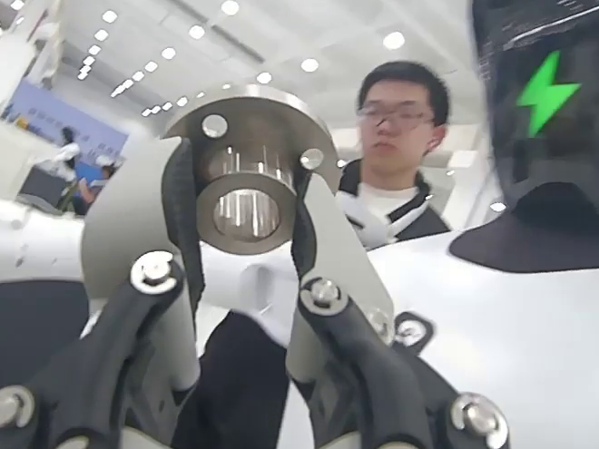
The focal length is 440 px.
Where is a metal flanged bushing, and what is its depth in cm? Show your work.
Location: (251, 136)
Edge pixels: (231, 89), (285, 241)
Apparent span = sqrt((285 - 231)^2 + (241 - 89)^2) = 161 px
Actual span: about 4.8 cm
Depth = focal length * actual span / apparent span = 440 * 4.8 / 161 = 13.1 cm
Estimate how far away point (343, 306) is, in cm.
8.5
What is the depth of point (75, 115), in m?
7.156
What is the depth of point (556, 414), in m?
0.211
